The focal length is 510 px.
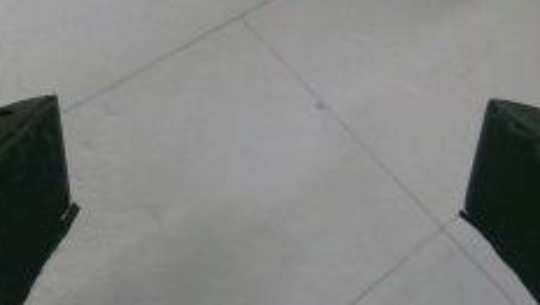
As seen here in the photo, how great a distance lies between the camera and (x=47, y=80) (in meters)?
0.150

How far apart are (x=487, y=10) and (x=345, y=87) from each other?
0.211ft

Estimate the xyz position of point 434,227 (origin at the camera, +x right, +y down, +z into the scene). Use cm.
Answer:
(4.5, 2.1, 14.1)

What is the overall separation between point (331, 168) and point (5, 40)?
10.9 centimetres

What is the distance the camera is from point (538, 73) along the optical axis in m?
0.172

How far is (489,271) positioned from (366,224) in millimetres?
34

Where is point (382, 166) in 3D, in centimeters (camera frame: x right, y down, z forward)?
(3.2, 0.4, 14.9)

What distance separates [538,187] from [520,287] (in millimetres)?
65

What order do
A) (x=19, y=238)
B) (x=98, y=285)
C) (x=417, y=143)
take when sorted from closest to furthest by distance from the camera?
(x=19, y=238)
(x=98, y=285)
(x=417, y=143)

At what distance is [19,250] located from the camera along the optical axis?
7.8cm

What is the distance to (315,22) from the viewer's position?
173 mm

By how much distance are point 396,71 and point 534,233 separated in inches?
3.59

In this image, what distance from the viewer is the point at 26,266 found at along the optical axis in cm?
8.0

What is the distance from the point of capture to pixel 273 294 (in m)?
0.127

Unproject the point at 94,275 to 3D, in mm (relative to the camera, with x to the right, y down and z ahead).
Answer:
(-45, 31, 124)

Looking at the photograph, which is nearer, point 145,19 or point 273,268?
point 273,268

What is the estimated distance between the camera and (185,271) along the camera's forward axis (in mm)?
127

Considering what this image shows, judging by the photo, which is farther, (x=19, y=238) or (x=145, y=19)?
(x=145, y=19)

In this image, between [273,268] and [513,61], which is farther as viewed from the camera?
[513,61]

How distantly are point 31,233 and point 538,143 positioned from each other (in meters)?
0.084

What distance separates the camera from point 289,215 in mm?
138

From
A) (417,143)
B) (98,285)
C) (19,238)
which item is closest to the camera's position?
(19,238)

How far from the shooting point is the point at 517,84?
6.66 inches
